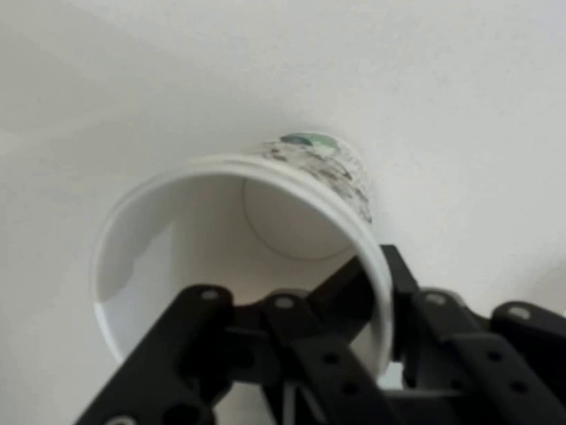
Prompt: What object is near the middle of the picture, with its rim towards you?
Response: A paper cup.

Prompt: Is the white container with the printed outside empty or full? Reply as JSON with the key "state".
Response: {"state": "empty"}

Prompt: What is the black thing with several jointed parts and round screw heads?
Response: It's your own gripper, with its fingers reaching into the view.

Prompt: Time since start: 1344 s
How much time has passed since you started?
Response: 1344 seconds

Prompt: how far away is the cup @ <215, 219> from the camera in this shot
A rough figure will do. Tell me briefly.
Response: 0.23 m from the camera.

